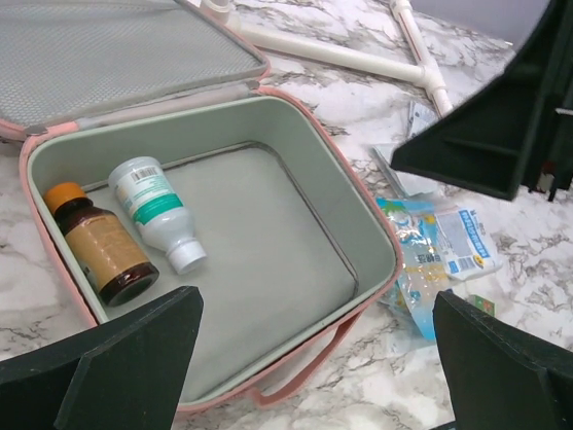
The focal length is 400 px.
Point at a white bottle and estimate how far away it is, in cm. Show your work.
Position in the image: (164, 221)
Opposite edges: (126, 161), (193, 269)
Size in pixels = √((193 - 126)² + (269 - 161)²) = 127 px
Real size ≈ 10.4 cm
Depth = focal length · real size / size in pixels = 400 · 10.4 / 127 = 32.8 cm
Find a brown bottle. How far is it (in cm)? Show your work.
Position in the image: (119, 272)
Opposite edges: (54, 187), (137, 295)
Size in pixels = √((137 - 54)² + (295 - 187)²) = 136 px
Real size ≈ 10.3 cm
Depth = focal length · real size / size in pixels = 400 · 10.3 / 136 = 30.3 cm
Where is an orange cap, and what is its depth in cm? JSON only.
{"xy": [67, 190], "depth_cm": 30.9}
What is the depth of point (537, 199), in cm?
69.8
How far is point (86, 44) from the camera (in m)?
0.363
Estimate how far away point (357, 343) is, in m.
0.418
